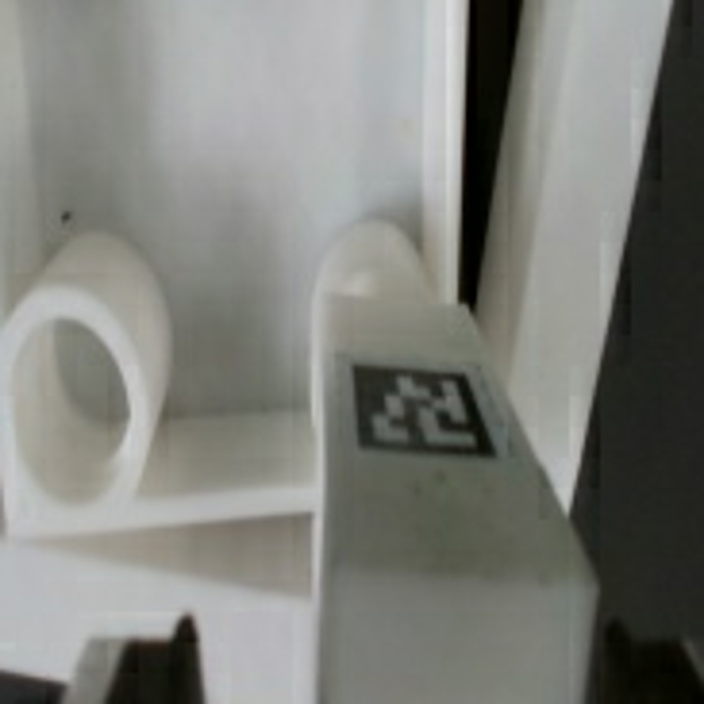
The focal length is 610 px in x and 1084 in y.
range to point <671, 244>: 16.7 cm
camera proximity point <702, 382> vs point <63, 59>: point <63, 59>
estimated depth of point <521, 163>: 14.0 cm
